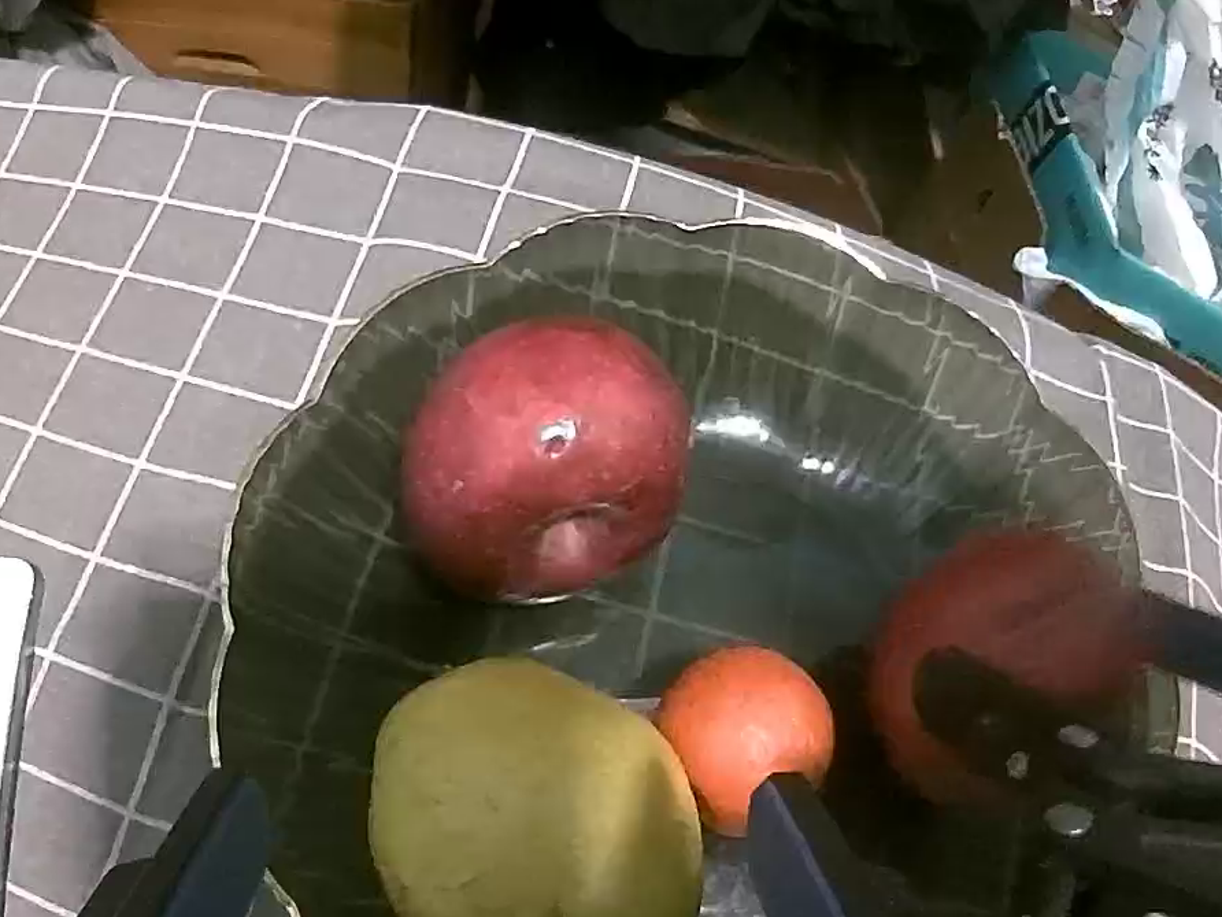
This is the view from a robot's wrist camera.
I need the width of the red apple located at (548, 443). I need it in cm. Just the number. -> 6.6
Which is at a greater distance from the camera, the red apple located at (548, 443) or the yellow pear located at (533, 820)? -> red apple
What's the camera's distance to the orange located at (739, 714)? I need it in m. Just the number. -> 0.179
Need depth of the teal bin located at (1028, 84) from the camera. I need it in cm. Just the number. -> 42.1
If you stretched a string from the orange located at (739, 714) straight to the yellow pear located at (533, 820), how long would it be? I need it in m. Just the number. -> 0.057
